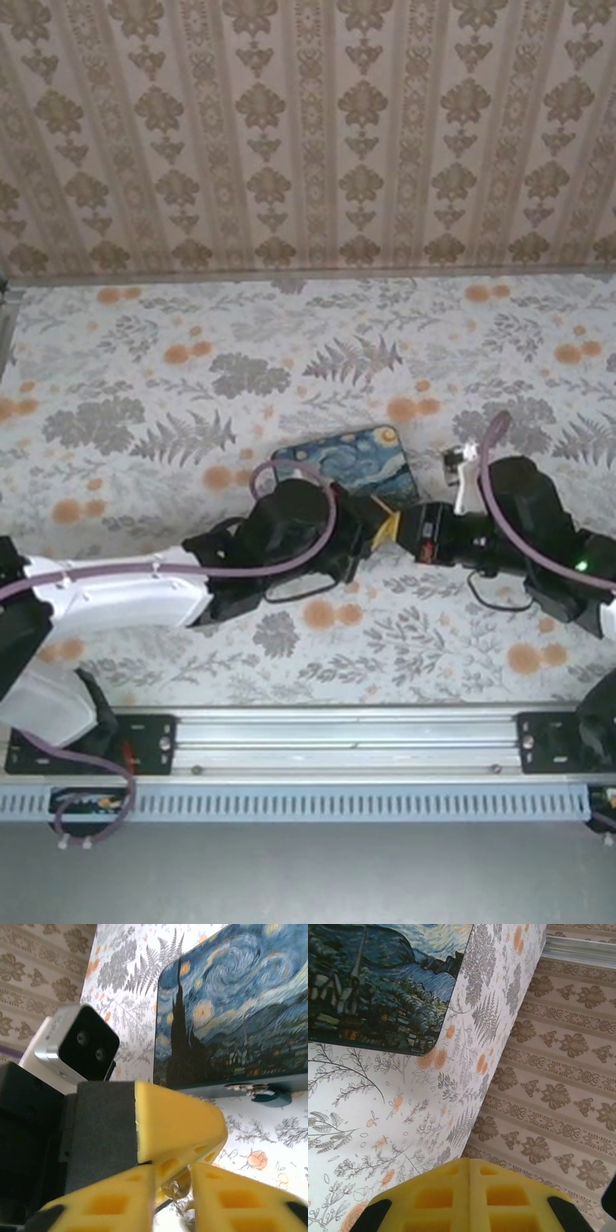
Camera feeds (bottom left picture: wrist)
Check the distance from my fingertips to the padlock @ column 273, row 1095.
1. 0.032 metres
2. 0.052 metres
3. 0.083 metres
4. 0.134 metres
4.
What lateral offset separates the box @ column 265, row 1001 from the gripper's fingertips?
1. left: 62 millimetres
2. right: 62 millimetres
2.
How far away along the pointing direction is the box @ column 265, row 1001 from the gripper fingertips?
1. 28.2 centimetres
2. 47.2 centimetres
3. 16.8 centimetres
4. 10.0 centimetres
4.
